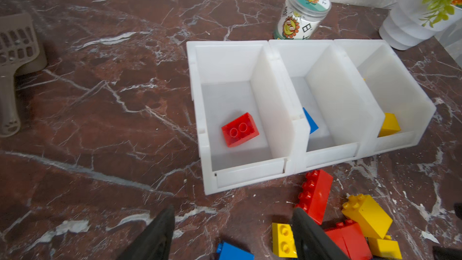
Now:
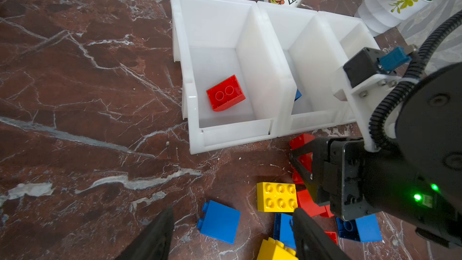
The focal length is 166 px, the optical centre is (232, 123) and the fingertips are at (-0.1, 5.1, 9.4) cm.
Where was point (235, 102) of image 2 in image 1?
[248, 138]
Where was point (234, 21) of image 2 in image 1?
[247, 60]
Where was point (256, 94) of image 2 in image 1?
[270, 128]
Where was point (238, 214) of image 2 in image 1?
[251, 258]
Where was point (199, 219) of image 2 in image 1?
out of view
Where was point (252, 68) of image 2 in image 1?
[266, 103]
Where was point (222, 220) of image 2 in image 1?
out of view
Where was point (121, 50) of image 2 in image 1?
[146, 93]
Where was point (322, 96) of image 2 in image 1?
[342, 126]
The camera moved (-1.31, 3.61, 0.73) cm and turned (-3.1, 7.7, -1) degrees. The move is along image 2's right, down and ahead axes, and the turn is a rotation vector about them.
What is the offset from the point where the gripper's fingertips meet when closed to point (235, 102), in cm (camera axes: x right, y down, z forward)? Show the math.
Match in image 1: (248, 138)
Lens distortion: small, but non-square pixels can throw off triangulation
Depth by eye ≈ 24.1 cm
Right of the camera ≈ 0.3 cm
Down from the camera ≈ -2.8 cm
Offset = (right, down, depth) - fingertips = (0.3, -2.8, 24.1) - (-0.1, 5.1, 9.4) = (0.4, -7.9, 14.7) cm
Would the fingertips close on that exact spot? no
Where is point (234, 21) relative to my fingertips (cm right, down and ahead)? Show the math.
Match in image 1: (247, 60)
Lens distortion: small, but non-square pixels can throw off triangulation
Depth by eye ≈ 25.1 cm
Right of the camera ≈ 0.3 cm
Down from the camera ≈ -14.3 cm
Offset = (right, down, depth) - fingertips = (0.3, -14.3, 25.1) - (-0.1, 5.1, 9.4) = (0.4, -19.4, 15.7) cm
Would the fingertips close on that exact spot? no
